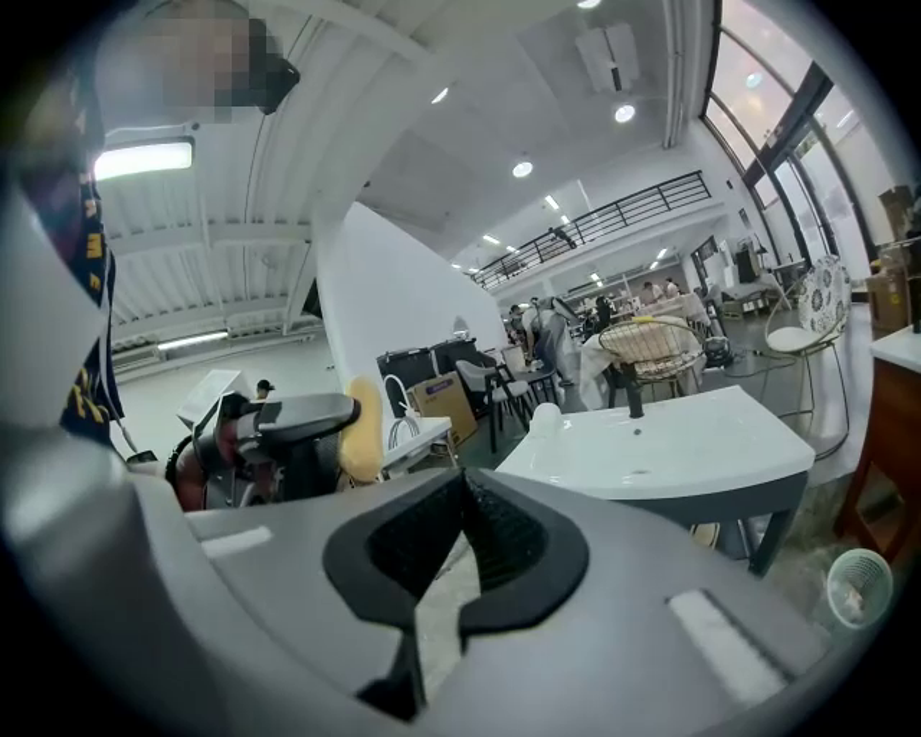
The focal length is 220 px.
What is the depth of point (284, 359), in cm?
358.0
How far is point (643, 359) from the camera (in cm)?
99.2
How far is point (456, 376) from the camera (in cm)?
226.2
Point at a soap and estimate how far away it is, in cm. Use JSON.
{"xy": [361, 429], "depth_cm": 16.2}
